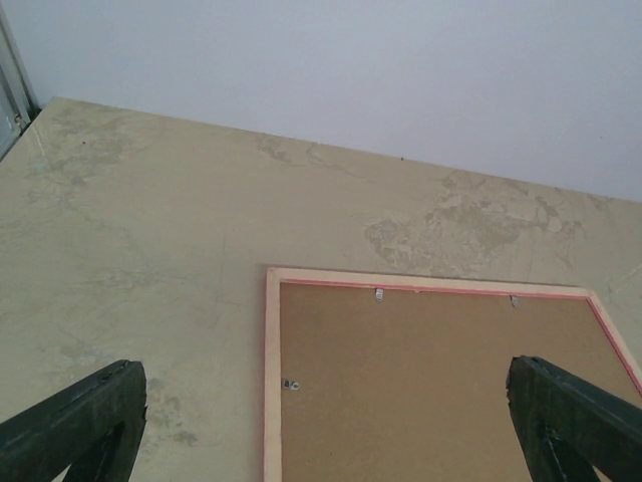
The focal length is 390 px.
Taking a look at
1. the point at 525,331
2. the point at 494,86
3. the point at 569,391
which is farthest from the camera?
the point at 494,86

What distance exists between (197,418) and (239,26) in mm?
439

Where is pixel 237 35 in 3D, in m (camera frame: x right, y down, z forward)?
(-0.106, -0.257, 0.485)

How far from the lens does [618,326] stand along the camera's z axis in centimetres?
50.9

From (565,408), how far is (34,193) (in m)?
0.525

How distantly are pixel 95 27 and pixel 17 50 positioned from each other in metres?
0.113

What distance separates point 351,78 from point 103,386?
52.5 centimetres

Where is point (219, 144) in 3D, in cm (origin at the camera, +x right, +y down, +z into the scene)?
(-14.7, -14.0, 55.8)

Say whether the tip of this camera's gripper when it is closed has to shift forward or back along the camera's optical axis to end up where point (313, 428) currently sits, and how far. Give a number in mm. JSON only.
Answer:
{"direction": "forward", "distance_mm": 241}

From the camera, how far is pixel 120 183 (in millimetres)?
472

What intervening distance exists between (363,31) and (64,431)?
20.36 inches

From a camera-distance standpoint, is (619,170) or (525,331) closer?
(525,331)

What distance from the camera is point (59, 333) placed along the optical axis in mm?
349

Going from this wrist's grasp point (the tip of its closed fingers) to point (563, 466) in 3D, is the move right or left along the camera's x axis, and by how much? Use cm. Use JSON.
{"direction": "right", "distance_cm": 4.7}

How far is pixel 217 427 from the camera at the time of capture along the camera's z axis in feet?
1.087

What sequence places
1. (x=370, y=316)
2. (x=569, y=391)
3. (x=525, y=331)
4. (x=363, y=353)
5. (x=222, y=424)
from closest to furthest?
(x=569, y=391) → (x=222, y=424) → (x=363, y=353) → (x=370, y=316) → (x=525, y=331)

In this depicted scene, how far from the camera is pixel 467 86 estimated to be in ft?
1.775

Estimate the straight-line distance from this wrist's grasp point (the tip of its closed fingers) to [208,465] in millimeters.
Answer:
277

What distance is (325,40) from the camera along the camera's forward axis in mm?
491

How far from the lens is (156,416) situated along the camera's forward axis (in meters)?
0.326

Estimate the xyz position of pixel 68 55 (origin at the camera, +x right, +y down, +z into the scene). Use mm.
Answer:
(-328, -241, 501)

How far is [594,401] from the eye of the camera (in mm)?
67

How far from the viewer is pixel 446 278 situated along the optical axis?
49.4 cm

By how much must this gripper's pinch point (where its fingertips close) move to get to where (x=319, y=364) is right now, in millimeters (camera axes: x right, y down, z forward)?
(-4, 83, 279)

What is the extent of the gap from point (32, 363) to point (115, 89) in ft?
1.243

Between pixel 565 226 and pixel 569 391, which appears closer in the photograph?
pixel 569 391

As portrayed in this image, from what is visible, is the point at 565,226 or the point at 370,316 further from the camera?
the point at 565,226
